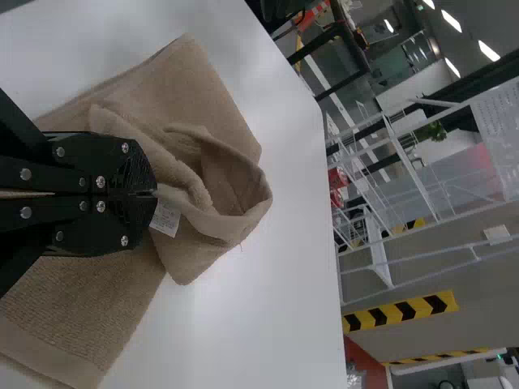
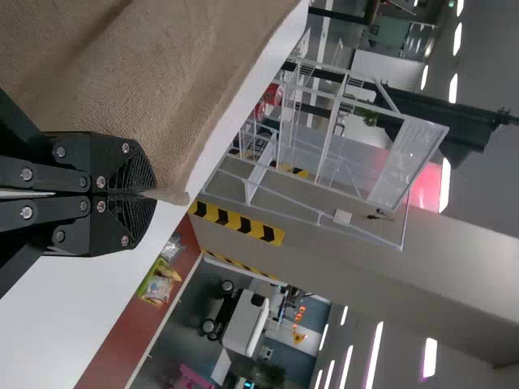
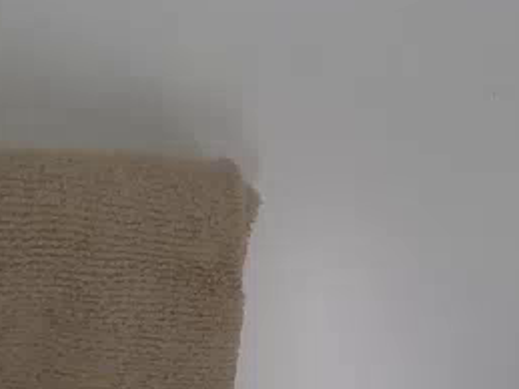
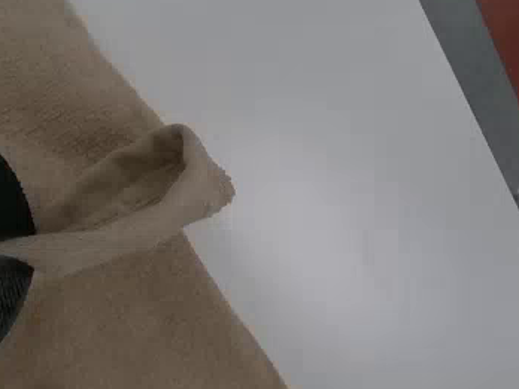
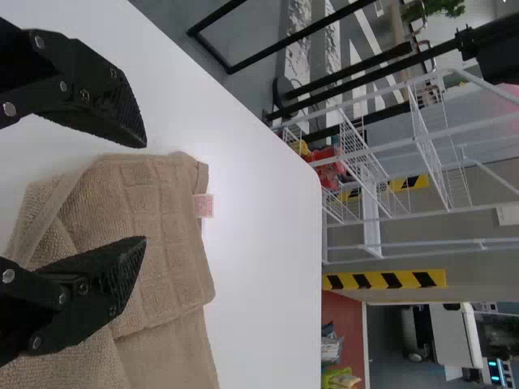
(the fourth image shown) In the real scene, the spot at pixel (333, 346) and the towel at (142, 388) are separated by seventeen centimetres, point to point.
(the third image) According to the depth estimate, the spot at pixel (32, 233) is twenty-two centimetres from the camera.
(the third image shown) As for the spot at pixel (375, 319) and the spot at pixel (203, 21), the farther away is the spot at pixel (375, 319).
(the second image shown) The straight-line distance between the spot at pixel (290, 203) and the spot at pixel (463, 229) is one hundred thirty centimetres.
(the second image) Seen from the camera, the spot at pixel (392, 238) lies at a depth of two hundred thirty-two centimetres.
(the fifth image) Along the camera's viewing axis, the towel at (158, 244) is twenty-nine centimetres out.
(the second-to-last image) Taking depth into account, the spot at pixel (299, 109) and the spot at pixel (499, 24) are two hundred fifteen centimetres apart.
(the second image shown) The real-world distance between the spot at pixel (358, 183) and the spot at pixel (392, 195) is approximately sixty-seven centimetres.
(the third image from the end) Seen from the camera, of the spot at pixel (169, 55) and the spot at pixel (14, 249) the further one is the spot at pixel (169, 55).
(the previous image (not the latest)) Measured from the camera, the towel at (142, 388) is thirty-three centimetres away.
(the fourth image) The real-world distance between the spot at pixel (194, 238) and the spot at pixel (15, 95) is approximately fourteen centimetres.
